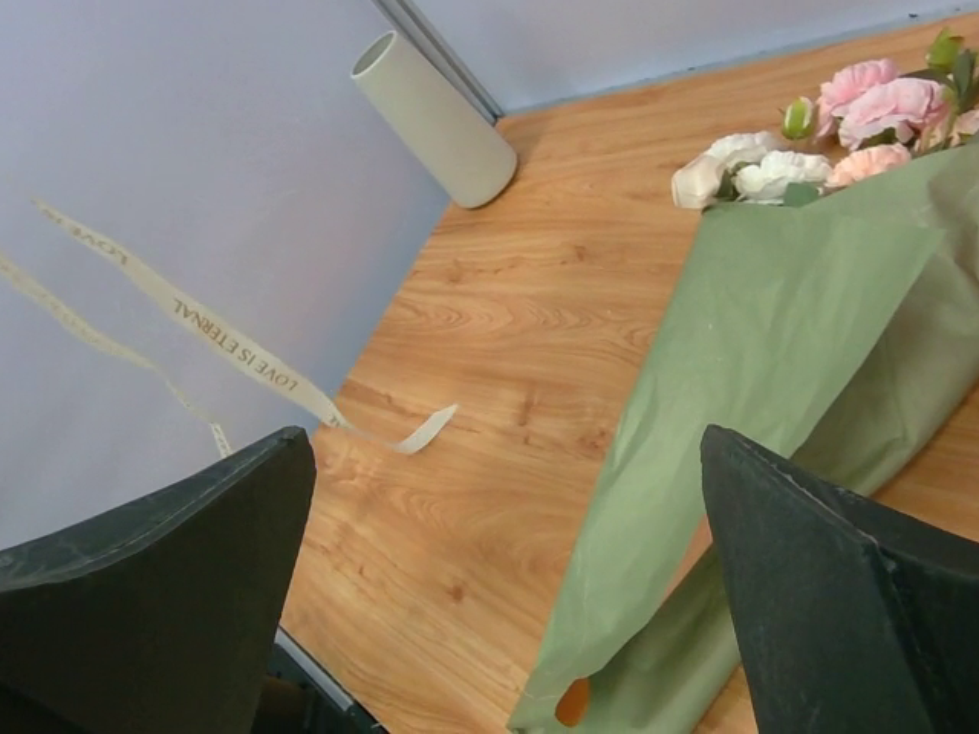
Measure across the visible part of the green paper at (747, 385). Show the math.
True size ~ 16.7 cm
Edges: (664, 317), (873, 488)
Size in the image = sqrt((873 - 664)**2 + (488 - 317)**2) = 270 px
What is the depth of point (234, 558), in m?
0.108
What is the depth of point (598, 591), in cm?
40.2
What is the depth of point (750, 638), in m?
0.118
